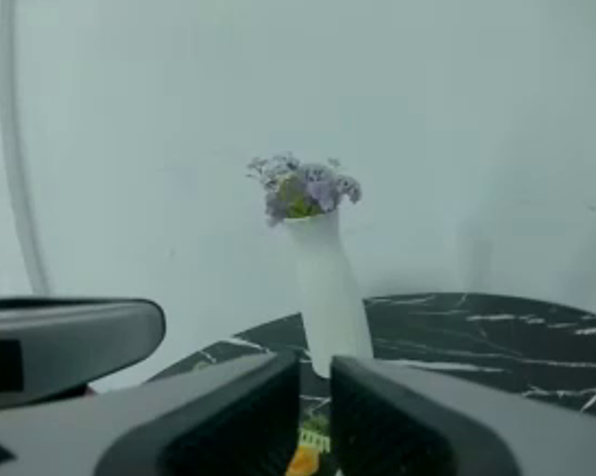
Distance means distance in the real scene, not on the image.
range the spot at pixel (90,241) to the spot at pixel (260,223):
14.3 inches
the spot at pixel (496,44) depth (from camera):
17.7 inches
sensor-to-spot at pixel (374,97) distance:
27.5 inches
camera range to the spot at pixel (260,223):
27.4 inches
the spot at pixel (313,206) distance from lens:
16.6 inches
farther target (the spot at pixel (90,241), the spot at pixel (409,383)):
the spot at pixel (90,241)
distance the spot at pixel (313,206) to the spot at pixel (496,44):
17.1 inches
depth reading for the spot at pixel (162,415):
2.8 inches
